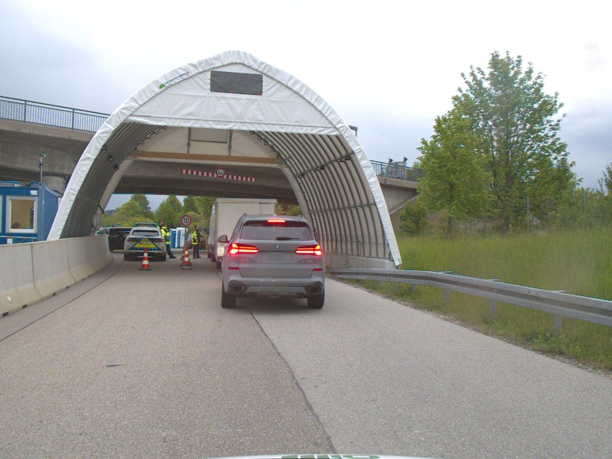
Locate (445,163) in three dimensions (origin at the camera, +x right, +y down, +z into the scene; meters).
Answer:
(6.81, -3.07, 30.29)

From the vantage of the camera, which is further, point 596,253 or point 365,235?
point 365,235

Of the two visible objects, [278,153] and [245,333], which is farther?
[278,153]

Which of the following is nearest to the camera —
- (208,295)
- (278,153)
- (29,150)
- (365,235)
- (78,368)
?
(78,368)

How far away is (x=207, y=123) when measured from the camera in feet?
61.3

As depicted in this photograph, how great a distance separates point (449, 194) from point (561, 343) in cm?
2201

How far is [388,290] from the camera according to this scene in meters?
16.1

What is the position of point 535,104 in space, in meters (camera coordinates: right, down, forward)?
(13.14, -6.83, 35.56)

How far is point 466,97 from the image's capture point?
121ft

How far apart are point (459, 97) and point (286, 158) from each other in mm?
11878

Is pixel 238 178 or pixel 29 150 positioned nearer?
pixel 29 150

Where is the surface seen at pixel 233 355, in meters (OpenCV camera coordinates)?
(-0.87, 1.45, 7.42)

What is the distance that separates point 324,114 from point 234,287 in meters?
9.81

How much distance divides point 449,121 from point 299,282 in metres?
21.8

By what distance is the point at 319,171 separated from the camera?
2557cm

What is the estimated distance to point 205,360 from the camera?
696 centimetres

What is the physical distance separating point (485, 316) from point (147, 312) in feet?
19.5

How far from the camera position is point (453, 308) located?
40.5 feet

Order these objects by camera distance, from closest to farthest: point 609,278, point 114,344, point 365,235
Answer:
point 114,344, point 609,278, point 365,235

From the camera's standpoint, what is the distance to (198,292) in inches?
571

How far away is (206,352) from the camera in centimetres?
749

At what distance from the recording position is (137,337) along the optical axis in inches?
335

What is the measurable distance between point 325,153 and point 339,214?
289 cm
